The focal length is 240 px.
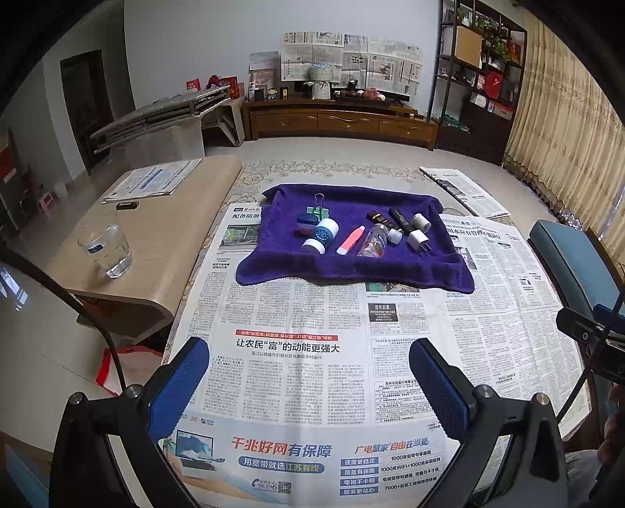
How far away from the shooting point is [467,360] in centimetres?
27.0

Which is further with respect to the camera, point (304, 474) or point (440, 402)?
point (304, 474)

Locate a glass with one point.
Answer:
(105, 250)

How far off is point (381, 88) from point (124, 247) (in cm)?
232.7

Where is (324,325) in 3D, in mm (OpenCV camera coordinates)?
(20, 71, 316)

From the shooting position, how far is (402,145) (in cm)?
194.0

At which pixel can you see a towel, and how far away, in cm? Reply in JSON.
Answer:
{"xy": [351, 266], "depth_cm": 34.7}

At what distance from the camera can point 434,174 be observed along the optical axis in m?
0.630

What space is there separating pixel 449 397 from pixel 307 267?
0.974 feet

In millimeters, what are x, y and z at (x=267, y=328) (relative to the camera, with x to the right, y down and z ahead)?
(-56, 74, 313)

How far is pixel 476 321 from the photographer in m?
0.311

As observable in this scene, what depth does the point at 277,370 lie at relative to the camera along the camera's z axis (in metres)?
0.275

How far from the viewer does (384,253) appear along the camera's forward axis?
15.69 inches

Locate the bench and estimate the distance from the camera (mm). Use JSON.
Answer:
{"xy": [164, 242], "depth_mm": 362}

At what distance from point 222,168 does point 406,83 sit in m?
2.133

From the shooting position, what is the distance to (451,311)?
0.326 metres

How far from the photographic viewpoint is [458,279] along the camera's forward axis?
0.346 metres

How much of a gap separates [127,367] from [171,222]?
0.403m

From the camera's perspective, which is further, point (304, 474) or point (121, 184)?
point (121, 184)

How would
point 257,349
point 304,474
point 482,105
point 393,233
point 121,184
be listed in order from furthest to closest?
1. point 482,105
2. point 121,184
3. point 393,233
4. point 257,349
5. point 304,474
